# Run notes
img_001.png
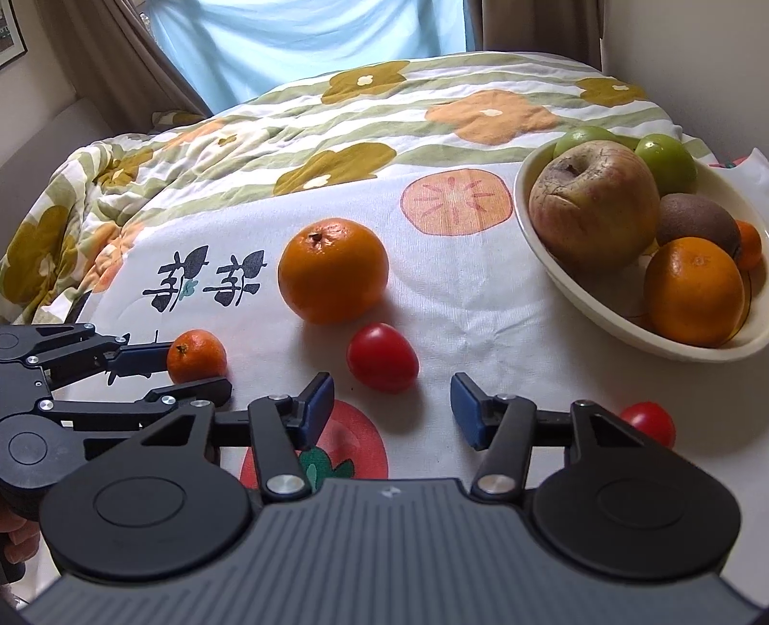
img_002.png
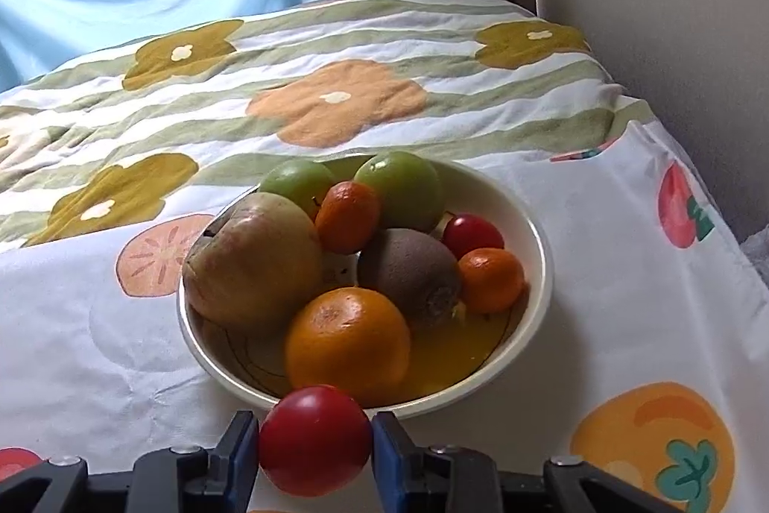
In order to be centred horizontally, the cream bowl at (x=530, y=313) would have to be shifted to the left.
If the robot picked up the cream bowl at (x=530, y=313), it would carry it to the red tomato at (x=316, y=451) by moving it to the left in the frame.
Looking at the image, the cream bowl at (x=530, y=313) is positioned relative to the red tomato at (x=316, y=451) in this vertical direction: up.
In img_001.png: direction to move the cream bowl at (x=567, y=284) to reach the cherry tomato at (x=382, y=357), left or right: left
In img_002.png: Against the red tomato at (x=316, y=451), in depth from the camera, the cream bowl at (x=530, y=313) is farther.
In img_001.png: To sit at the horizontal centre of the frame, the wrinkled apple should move left.
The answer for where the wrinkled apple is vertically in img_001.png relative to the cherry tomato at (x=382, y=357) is up.
